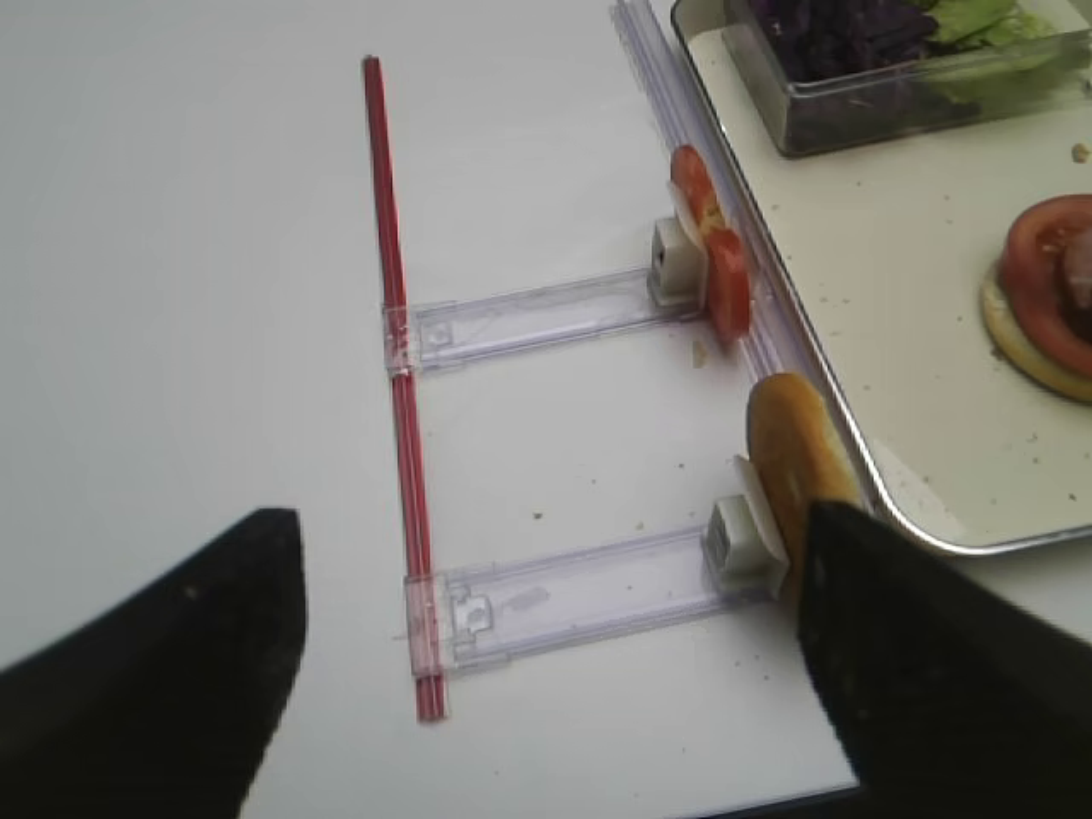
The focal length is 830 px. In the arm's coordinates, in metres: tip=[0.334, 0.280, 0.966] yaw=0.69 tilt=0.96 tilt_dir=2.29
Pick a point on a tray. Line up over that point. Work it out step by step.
Tray: pixel (881, 238)
Spot straight below the gripper: (576, 777)
Gap right in the image ≈ 0.158 m
Gap up in the image ≈ 0.239 m
Image right, in the arm's axes = (cos(yaw), sin(yaw)) = (cos(0.69), sin(0.69)) = (0.771, 0.637)
Image up, in the arm's axes = (-sin(yaw), cos(yaw)) = (-0.637, 0.771)
Move = gap right × image right + gap up × image up = 0.158 × (0.771, 0.637) + 0.239 × (-0.637, 0.771) = (-0.030, 0.285) m
New position = tip + move = (0.334, 0.280) + (-0.030, 0.285) = (0.304, 0.565) m
Distance to move = √((-0.030)² + 0.285²) = 0.287 m
Lined up before moving (within 0.02 m)? 0.287 ≥ 0.02, so no
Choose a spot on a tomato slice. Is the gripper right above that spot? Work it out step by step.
Tomato slice: pixel (1041, 234)
Spot straight below the gripper: (576, 777)
Gap right in the image ≈ 0.214 m
Gap up in the image ≈ 0.210 m
Image right, in the arm's axes = (cos(yaw), sin(yaw)) = (cos(0.69), sin(0.69)) = (0.771, 0.637)
Image up, in the arm's axes = (-sin(yaw), cos(yaw)) = (-0.637, 0.771)
Move = gap right × image right + gap up × image up = 0.214 × (0.771, 0.637) + 0.210 × (-0.637, 0.771) = (0.031, 0.298) m
New position = tip + move = (0.334, 0.280) + (0.031, 0.298) = (0.365, 0.578) m
Distance to move = √(0.031² + 0.298²) = 0.300 m
Lined up (within 0.02 m)? 0.300 ≥ 0.02, so no
